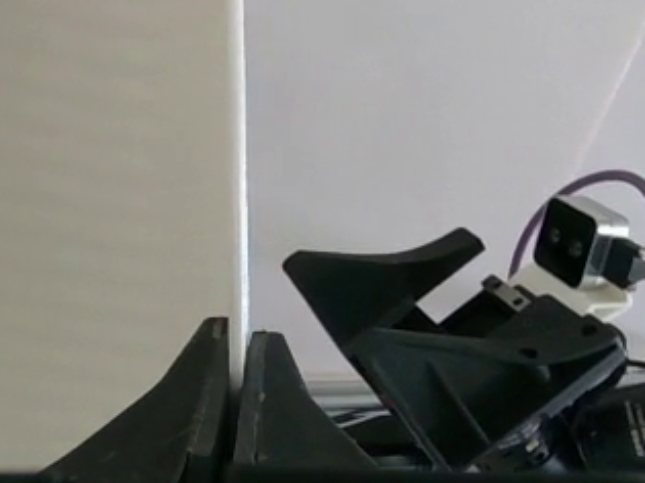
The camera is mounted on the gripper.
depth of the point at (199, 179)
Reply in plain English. It's 20.0 cm away.
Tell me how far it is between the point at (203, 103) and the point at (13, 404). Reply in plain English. Approximately 9.6 cm.
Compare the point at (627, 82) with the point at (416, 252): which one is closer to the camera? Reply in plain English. It looks like the point at (416, 252) is nearer.
